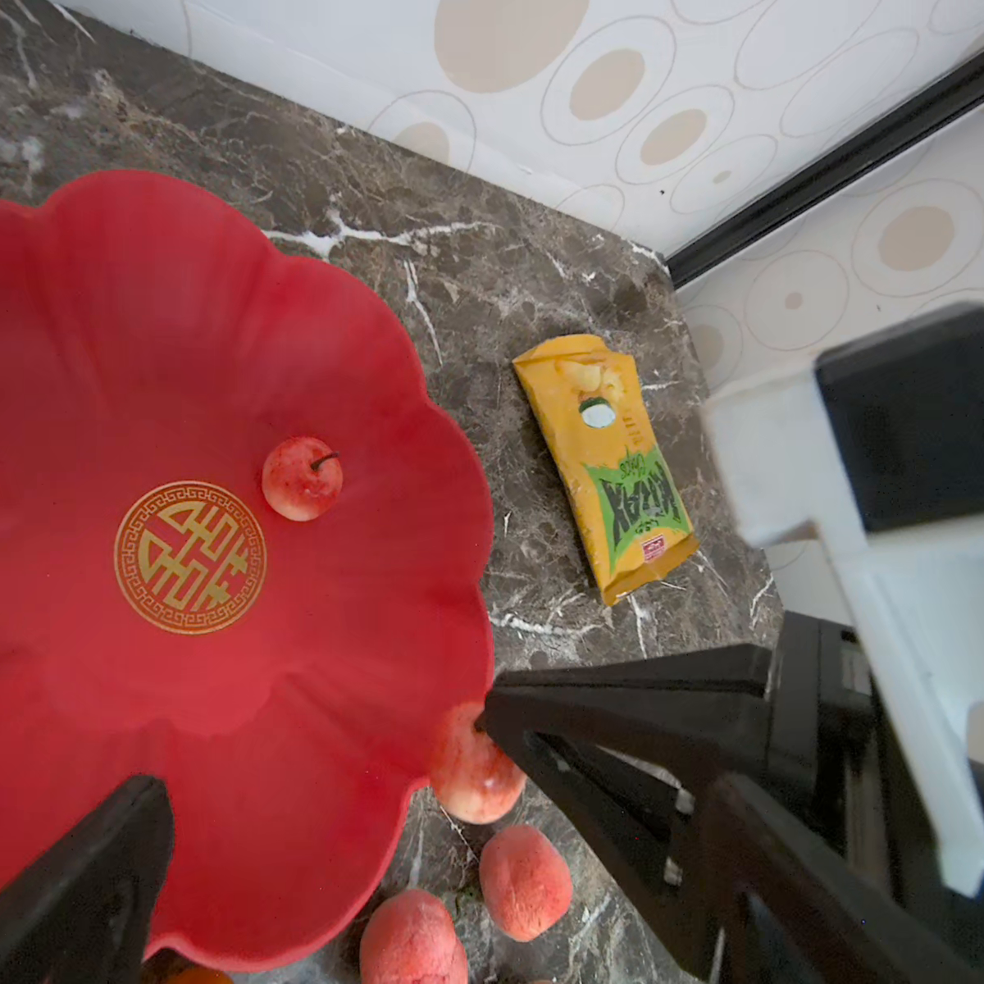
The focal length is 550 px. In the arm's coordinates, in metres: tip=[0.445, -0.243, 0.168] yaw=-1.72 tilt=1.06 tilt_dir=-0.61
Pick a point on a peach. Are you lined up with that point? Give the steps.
Peach: at (528, 890)
Going straight down, the gripper lands at: (193, 782)
Offset right in the image ≈ 0.150 m
Offset up in the image ≈ -0.043 m
Image right, in the arm's axes = (cos(yaw), sin(yaw)) = (cos(-1.72), sin(-1.72)) = (-0.149, -0.989)
Image up, in the arm's axes = (-sin(yaw), cos(yaw)) = (0.989, -0.149)
Move = offset right * image right + offset up * image up = 0.150 * (-0.149, -0.989) + (-0.043) * (0.989, -0.149) = (-0.065, -0.142) m
Goal = tip + move = (0.445, -0.243) + (-0.065, -0.142) = (0.380, -0.385) m
Length of the move = sqrt((-0.065)^2 + (-0.142)^2) = 0.156 m
Lined up (within 0.02 m)? 0.156 >= 0.02, so no
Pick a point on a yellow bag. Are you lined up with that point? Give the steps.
Yellow bag: at (583, 384)
Going straight down, the gripper lands at: (193, 782)
Offset right in the image ≈ 0.244 m
Offset up in the image ≈ 0.254 m
Image right, in the arm's axes = (cos(yaw), sin(yaw)) = (cos(-1.72), sin(-1.72)) = (-0.149, -0.989)
Image up, in the arm's axes = (-sin(yaw), cos(yaw)) = (0.989, -0.149)
Move = offset right * image right + offset up * image up = 0.244 * (-0.149, -0.989) + 0.254 * (0.989, -0.149) = (0.215, -0.279) m
Goal = tip + move = (0.445, -0.243) + (0.215, -0.279) = (0.660, -0.522) m
Length of the move = sqrt(0.215^2 + (-0.279)^2) = 0.352 m
Lined up (within 0.02 m)? 0.352 >= 0.02, so no
